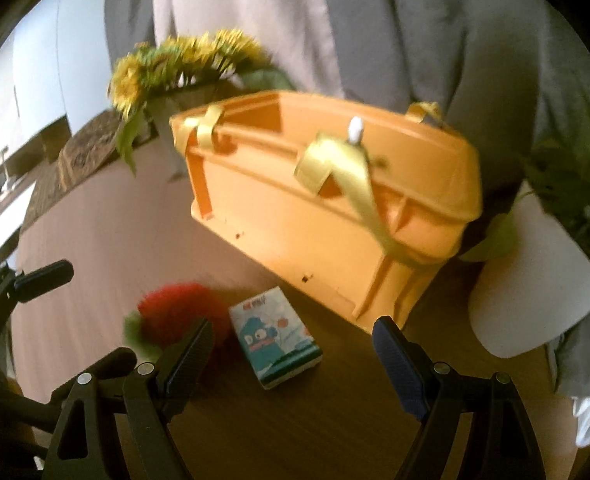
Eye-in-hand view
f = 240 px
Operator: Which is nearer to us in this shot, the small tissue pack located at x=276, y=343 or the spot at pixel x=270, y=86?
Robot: the small tissue pack located at x=276, y=343
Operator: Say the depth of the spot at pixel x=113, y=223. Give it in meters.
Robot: 0.311 meters
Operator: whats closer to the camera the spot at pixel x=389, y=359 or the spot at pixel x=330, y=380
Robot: the spot at pixel x=389, y=359
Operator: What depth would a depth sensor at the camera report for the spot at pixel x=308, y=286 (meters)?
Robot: 0.219 meters
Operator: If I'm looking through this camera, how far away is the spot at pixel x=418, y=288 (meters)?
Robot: 0.169 meters
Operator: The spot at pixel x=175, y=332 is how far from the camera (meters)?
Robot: 0.143 meters
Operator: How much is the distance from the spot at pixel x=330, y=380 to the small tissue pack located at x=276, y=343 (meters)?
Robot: 0.056 meters
